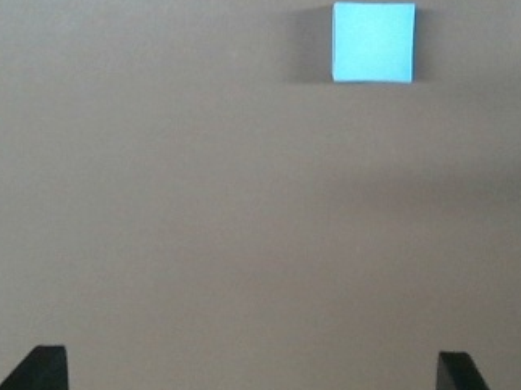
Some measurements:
* **the blue block near [371, 31] width, estimated:** 2.4 in
